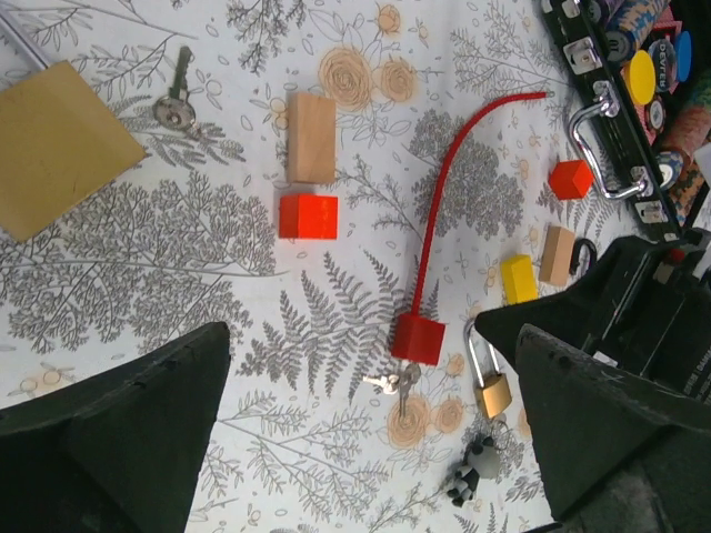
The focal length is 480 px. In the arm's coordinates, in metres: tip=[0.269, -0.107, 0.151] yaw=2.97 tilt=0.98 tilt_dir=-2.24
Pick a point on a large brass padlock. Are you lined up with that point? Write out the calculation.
Large brass padlock: at (30, 144)
Going straight down, the gripper lands at: (223, 294)
Offset right in the picture ~ -0.086 m
Offset up in the picture ~ 0.069 m
Picture right, in the arm's axes = (cos(yaw), sin(yaw)) = (cos(2.97), sin(2.97)) = (-0.985, 0.171)
Picture up, in the arm's axes = (-sin(yaw), cos(yaw)) = (-0.171, -0.985)
Move = offset right * picture right + offset up * picture up = -0.086 * (-0.985, 0.171) + 0.069 * (-0.171, -0.985) = (0.073, -0.083) m
Target = tip + move = (0.269, -0.107) + (0.073, -0.083) = (0.342, -0.190) m
Length of the move = sqrt(0.073**2 + (-0.083)**2) = 0.111 m
Lined up (within 0.02 m)? 0.111 >= 0.02, so no
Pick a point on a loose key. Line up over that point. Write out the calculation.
Loose key: at (174, 100)
Going straight down, the gripper lands at: (223, 294)
Offset right in the picture ~ -0.025 m
Offset up in the picture ~ 0.101 m
Picture right, in the arm's axes = (cos(yaw), sin(yaw)) = (cos(2.97), sin(2.97)) = (-0.985, 0.171)
Picture up, in the arm's axes = (-sin(yaw), cos(yaw)) = (-0.171, -0.985)
Move = offset right * picture right + offset up * picture up = -0.025 * (-0.985, 0.171) + 0.101 * (-0.171, -0.985) = (0.007, -0.104) m
Target = tip + move = (0.269, -0.107) + (0.007, -0.104) = (0.276, -0.211) m
Length of the move = sqrt(0.007**2 + (-0.104)**2) = 0.104 m
Lined up to begin with (within 0.02 m)? 0.104 >= 0.02, so no
